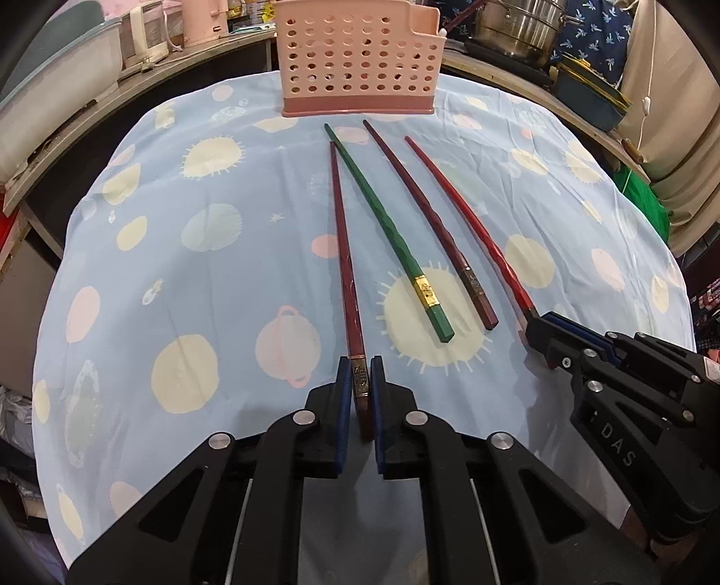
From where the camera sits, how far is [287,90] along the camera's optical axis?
0.239 m

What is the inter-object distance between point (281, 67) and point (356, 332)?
0.284 metres

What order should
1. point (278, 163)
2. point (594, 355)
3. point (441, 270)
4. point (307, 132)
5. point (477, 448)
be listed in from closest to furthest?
point (477, 448), point (594, 355), point (441, 270), point (278, 163), point (307, 132)

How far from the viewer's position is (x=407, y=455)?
6.2cm

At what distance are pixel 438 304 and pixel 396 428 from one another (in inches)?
3.58

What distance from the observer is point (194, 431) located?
0.350ft

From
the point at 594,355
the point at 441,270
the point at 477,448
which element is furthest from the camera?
the point at 441,270

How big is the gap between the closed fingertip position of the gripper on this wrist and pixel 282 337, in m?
0.043

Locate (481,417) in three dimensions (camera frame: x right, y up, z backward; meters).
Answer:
(0.062, -0.064, -0.122)

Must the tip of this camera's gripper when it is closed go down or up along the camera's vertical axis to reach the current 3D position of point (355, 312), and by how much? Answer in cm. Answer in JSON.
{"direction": "up", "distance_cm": 2.4}

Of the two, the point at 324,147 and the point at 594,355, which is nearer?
the point at 594,355

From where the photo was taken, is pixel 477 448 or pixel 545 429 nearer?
pixel 477 448

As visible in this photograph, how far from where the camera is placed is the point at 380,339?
0.465 ft

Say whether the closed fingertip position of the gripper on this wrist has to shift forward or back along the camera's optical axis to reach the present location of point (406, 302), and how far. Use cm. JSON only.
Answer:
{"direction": "forward", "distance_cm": 2.3}

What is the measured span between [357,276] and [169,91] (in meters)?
0.779

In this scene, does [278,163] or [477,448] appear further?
[278,163]

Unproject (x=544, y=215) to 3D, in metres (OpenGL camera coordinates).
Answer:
(0.167, 0.069, -0.204)

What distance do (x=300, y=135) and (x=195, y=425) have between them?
0.256 metres

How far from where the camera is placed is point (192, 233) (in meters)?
0.169

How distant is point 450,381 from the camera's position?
0.132 m

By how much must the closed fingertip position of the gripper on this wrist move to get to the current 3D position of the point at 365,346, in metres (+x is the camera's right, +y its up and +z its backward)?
(0.003, 0.007, -0.009)

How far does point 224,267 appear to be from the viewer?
0.157m

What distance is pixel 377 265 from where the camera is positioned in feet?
0.540

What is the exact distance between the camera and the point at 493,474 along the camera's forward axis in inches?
1.99

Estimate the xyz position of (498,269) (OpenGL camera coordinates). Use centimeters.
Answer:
(9.3, 1.5, -17.0)

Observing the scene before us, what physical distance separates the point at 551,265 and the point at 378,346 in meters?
0.151

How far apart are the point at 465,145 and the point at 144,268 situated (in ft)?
1.021
